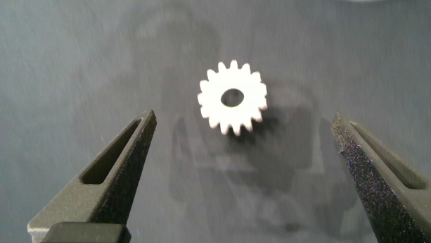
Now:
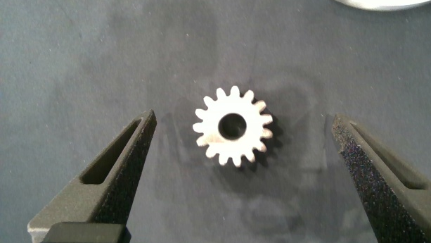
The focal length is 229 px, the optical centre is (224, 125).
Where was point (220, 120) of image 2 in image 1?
[222, 95]
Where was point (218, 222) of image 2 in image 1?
[220, 193]
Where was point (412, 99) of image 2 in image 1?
[395, 78]
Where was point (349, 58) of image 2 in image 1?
[336, 42]
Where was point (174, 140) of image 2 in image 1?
[181, 117]
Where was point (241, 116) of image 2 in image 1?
[240, 91]
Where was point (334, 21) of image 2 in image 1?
[322, 11]
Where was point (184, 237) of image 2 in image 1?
[189, 207]
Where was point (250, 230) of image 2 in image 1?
[250, 201]
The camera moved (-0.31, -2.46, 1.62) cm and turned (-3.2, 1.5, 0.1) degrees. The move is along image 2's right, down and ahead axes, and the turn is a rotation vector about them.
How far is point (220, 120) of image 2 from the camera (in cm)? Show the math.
Same point in image 1: (222, 95)
Lens distortion: small
Corrected for the turn = (222, 95) rotated by (3.2, -1.5, -0.1) degrees = (216, 82)
Disparity in y = 82 - 120 = -38 px
Pixels from centre = 82 - 125 = -43 px
Depth = (focal length · move down - pixels from centre · move ahead) / disparity = (229 · (-2.46) - (-43) · 1.62) / (-38) = (-563.34 - (-69.66)) / (-38) = -493.68 / (-38) = 13.0 cm
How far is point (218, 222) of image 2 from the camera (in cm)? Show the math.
Same point in image 1: (220, 193)
Lens distortion: small
Corrected for the turn = (220, 193) rotated by (3.2, -1.5, -0.1) degrees = (214, 179)
Disparity in y = 179 - 222 = -43 px
Pixels from centre = 179 - 125 = 54 px
Depth = (focal length · move down - pixels from centre · move ahead) / disparity = (229 · (-2.46) - 54 · 1.62) / (-43) = (-563.34 - 87.48) / (-43) = -650.82 / (-43) = 15.1 cm
